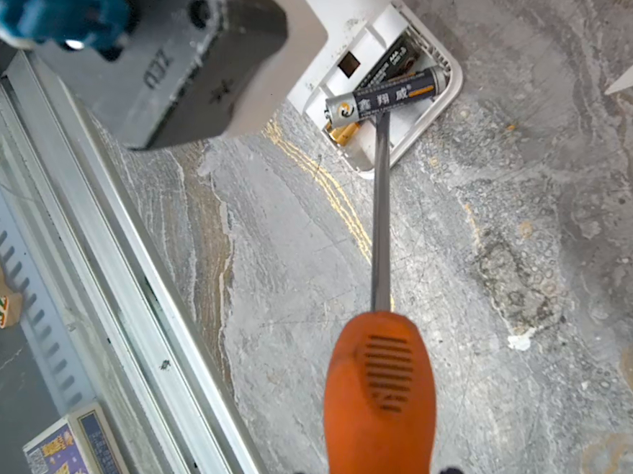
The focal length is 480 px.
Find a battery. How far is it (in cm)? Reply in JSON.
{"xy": [359, 103], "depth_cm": 18.1}
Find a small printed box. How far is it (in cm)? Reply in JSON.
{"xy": [76, 463], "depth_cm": 27.2}
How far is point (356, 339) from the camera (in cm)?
9.5
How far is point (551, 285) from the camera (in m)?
0.170
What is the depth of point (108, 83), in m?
0.081
